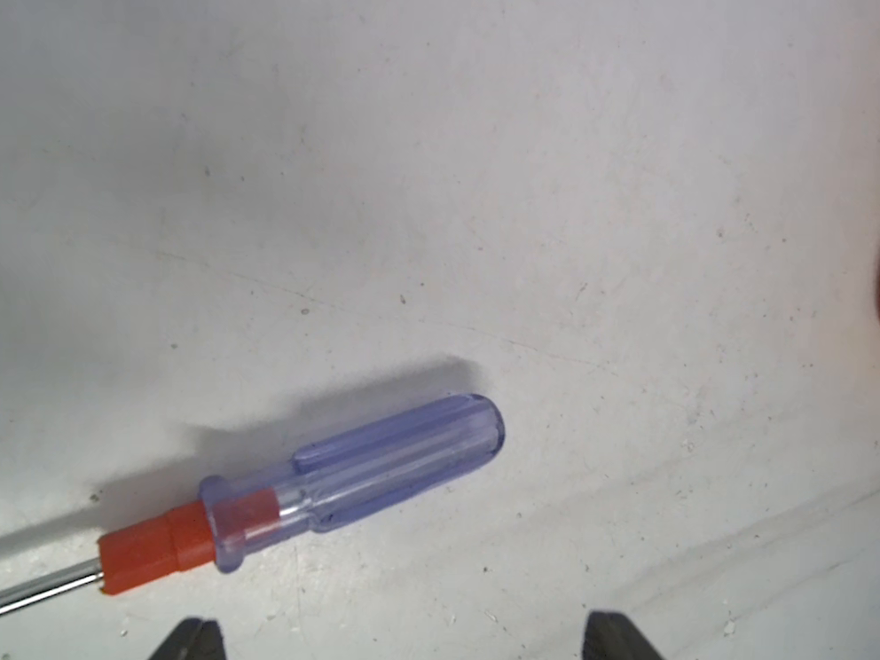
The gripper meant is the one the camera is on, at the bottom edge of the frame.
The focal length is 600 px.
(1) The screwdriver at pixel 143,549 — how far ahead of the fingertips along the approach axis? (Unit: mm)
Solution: 29
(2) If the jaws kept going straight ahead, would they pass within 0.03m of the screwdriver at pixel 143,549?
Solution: No.
